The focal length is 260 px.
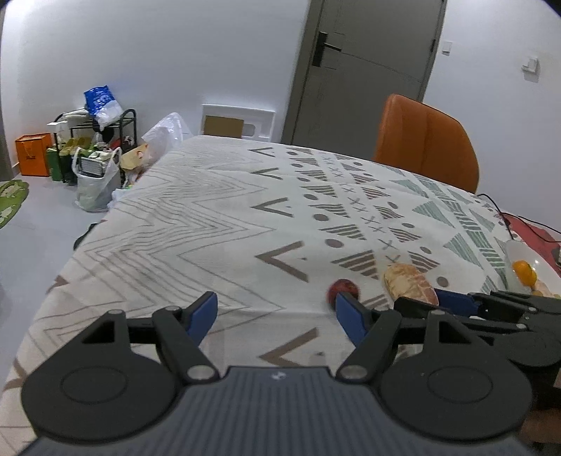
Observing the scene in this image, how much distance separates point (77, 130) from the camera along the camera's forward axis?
4.178 ft

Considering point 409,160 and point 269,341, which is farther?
point 409,160

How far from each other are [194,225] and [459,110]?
1553 mm

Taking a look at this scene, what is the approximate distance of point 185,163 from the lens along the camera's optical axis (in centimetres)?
33.7

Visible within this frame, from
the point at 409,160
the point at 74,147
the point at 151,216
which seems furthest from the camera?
the point at 74,147

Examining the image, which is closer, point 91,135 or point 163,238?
point 163,238

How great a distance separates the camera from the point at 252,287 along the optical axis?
191mm

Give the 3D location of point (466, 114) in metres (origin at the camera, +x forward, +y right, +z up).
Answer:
(1.033, 1.027, 0.653)

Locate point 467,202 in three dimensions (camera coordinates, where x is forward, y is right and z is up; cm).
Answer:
(45.4, 41.0, 6.8)

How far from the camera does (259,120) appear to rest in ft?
4.952

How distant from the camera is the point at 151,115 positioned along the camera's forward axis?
4.705ft

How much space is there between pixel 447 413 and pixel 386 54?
1.807 m

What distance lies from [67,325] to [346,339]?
19.8 centimetres

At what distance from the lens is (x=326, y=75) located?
1.360 m

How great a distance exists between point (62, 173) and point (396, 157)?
6.606ft

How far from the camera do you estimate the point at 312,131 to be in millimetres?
1581

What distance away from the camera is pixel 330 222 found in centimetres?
27.8

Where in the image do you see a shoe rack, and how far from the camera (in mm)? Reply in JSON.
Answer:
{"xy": [97, 140], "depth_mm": 1314}

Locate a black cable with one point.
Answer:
(501, 210)
